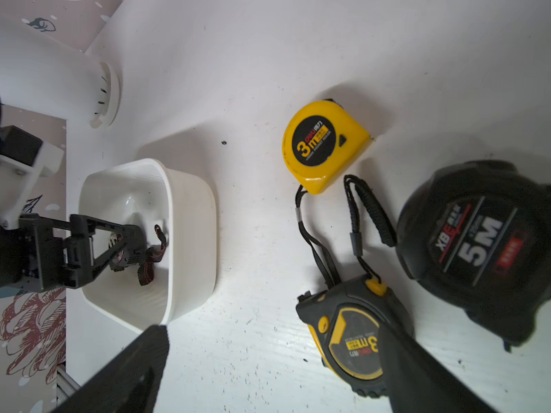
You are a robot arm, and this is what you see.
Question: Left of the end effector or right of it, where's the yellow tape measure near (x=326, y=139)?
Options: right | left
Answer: right

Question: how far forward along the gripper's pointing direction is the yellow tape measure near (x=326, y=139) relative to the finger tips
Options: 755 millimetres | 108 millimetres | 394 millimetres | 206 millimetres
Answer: 108 millimetres

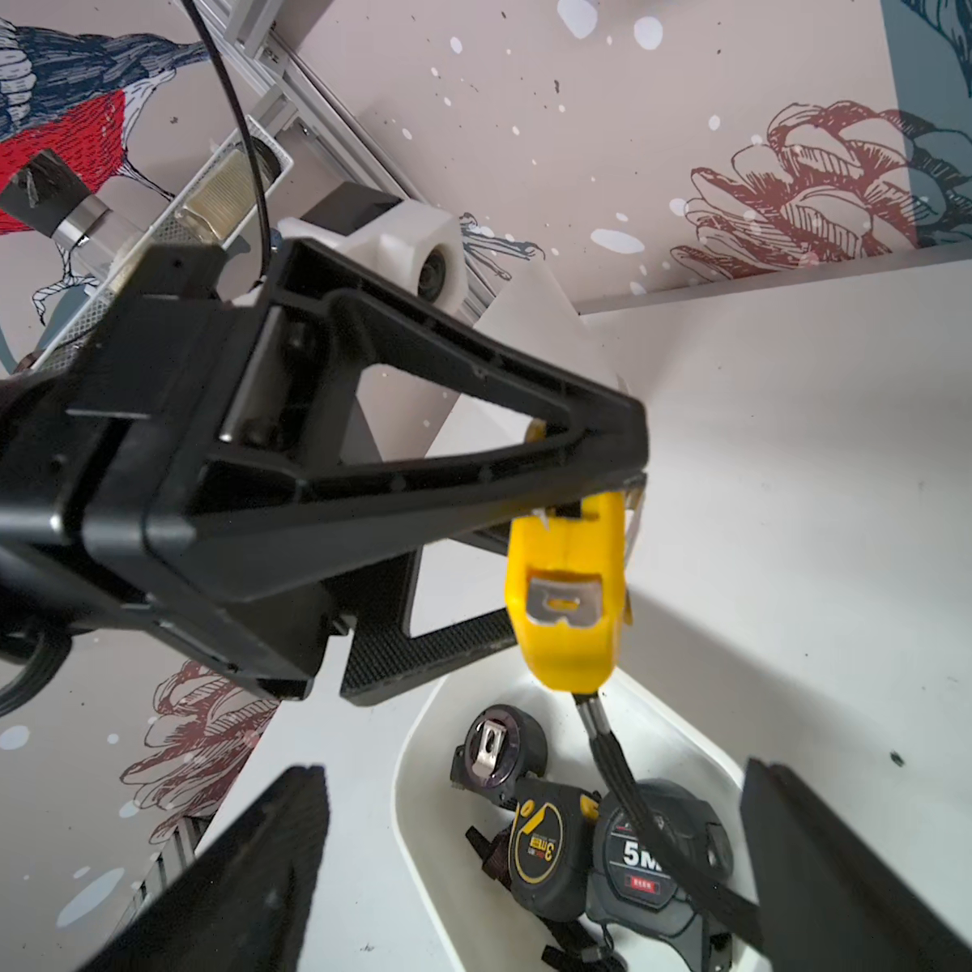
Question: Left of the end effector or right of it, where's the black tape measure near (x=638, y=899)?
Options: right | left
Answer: right

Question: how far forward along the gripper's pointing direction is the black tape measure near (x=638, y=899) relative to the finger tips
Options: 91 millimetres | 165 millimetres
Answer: 91 millimetres

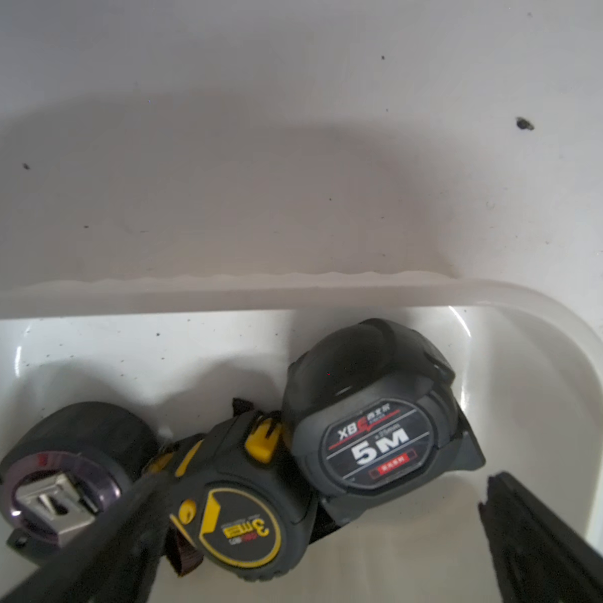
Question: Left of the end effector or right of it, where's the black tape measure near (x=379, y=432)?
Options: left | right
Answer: right

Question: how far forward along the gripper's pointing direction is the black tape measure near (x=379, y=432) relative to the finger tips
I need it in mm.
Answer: 25 millimetres

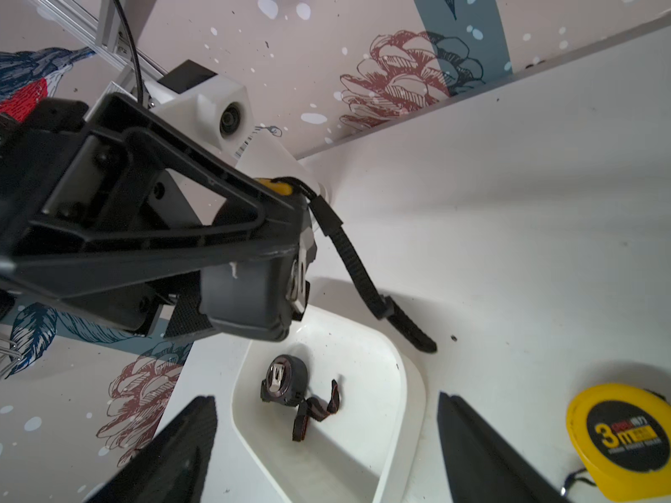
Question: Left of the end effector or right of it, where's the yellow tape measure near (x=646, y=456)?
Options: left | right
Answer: right

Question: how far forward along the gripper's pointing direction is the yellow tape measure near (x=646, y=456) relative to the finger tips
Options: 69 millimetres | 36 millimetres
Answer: 36 millimetres

